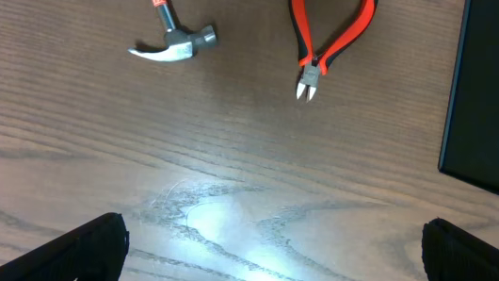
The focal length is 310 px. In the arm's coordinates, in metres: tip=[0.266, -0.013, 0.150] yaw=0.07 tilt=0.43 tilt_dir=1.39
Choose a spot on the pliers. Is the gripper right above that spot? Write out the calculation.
Pliers: at (315, 63)
Spot straight below the gripper: (254, 157)
Offset right in the picture ~ 0.048 m
Offset up in the picture ~ 0.077 m
Picture right, in the arm's axes = (cos(yaw), sin(yaw)) = (cos(0.07), sin(0.07)) = (0.998, 0.070)
Picture up, in the arm's axes = (-sin(yaw), cos(yaw)) = (-0.070, 0.998)
Move = offset right * picture right + offset up * picture up = 0.048 * (0.998, 0.070) + 0.077 * (-0.070, 0.998) = (0.043, 0.080) m
Target = tip + move = (0.266, -0.013) + (0.043, 0.080) = (0.309, 0.067) m
Length of the move = sqrt(0.043**2 + 0.080**2) = 0.091 m
Lined up (within 0.02 m)? 0.091 >= 0.02, so no
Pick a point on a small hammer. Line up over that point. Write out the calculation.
Small hammer: at (184, 42)
Spot straight below the gripper: (254, 157)
Offset right in the picture ~ -0.055 m
Offset up in the picture ~ 0.089 m
Picture right, in the arm's axes = (cos(yaw), sin(yaw)) = (cos(0.07), sin(0.07)) = (0.998, 0.070)
Picture up, in the arm's axes = (-sin(yaw), cos(yaw)) = (-0.070, 0.998)
Move = offset right * picture right + offset up * picture up = -0.055 * (0.998, 0.070) + 0.089 * (-0.070, 0.998) = (-0.061, 0.085) m
Target = tip + move = (0.266, -0.013) + (-0.061, 0.085) = (0.205, 0.072) m
Length of the move = sqrt((-0.061)**2 + 0.085**2) = 0.105 m
Lined up already (within 0.02 m)? 0.105 >= 0.02, so no
